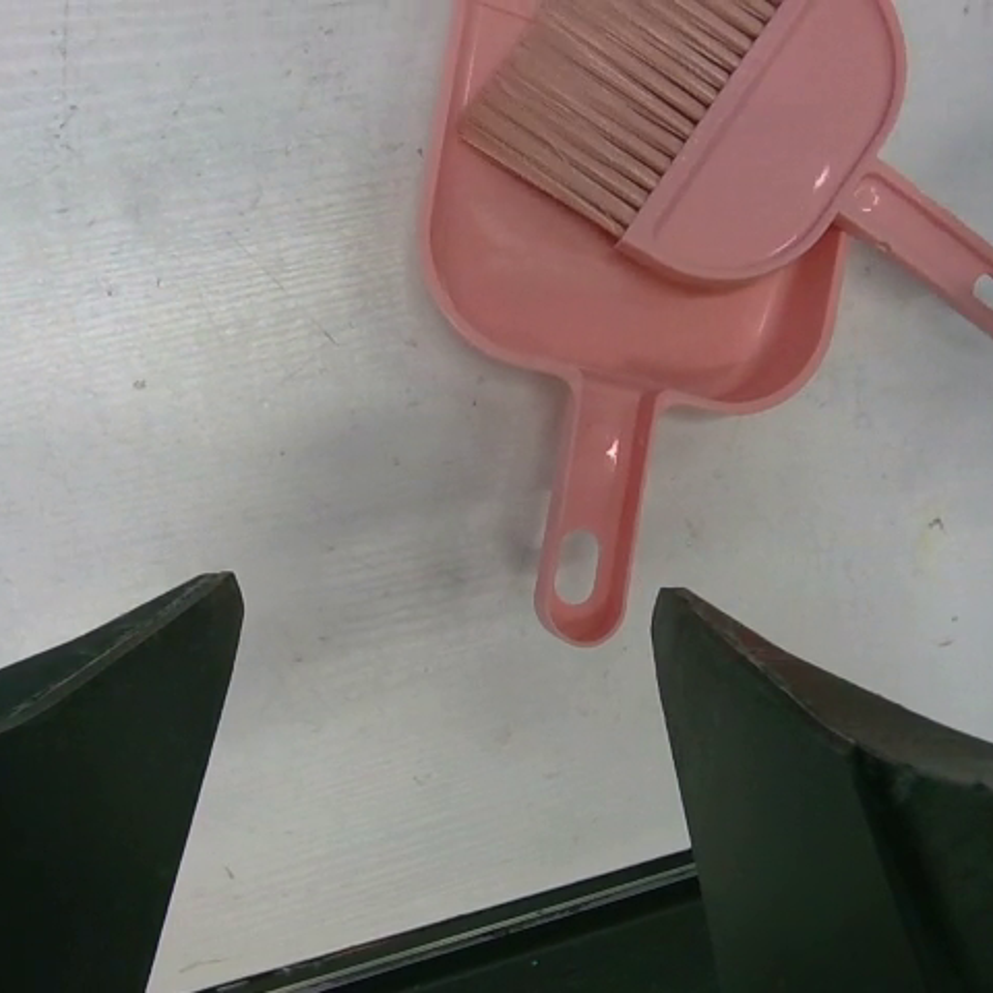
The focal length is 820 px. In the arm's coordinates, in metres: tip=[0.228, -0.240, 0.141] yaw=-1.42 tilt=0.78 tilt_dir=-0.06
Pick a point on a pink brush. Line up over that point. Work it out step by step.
Pink brush: pixel (714, 133)
Spot straight below the gripper: (381, 510)
Offset right in the picture ≈ 0.103 m
Offset up in the picture ≈ 0.122 m
Picture right, in the arm's axes = (cos(yaw), sin(yaw)) = (cos(-1.42), sin(-1.42)) = (0.150, -0.989)
Picture up, in the arm's axes = (-sin(yaw), cos(yaw)) = (0.989, 0.150)
Move = offset right · picture right + offset up · picture up = 0.103 · (0.150, -0.989) + 0.122 · (0.989, 0.150) = (0.136, -0.084) m
New position = tip + move = (0.228, -0.240) + (0.136, -0.084) = (0.364, -0.324) m
Distance to move = √(0.136² + (-0.084)²) = 0.160 m
Lined up before moving (within 0.02 m)? 0.160 ≥ 0.02, so no
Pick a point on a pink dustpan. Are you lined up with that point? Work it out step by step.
Pink dustpan: pixel (526, 278)
Spot straight below the gripper: (381, 510)
Offset right in the picture ≈ 0.047 m
Offset up in the picture ≈ 0.077 m
Picture right, in the arm's axes = (cos(yaw), sin(yaw)) = (cos(-1.42), sin(-1.42)) = (0.150, -0.989)
Picture up, in the arm's axes = (-sin(yaw), cos(yaw)) = (0.989, 0.150)
Move = offset right · picture right + offset up · picture up = 0.047 · (0.150, -0.989) + 0.077 · (0.989, 0.150) = (0.083, -0.035) m
New position = tip + move = (0.228, -0.240) + (0.083, -0.035) = (0.311, -0.275) m
Distance to move = √(0.083² + (-0.035)²) = 0.090 m
Lined up (within 0.02 m)? 0.090 ≥ 0.02, so no
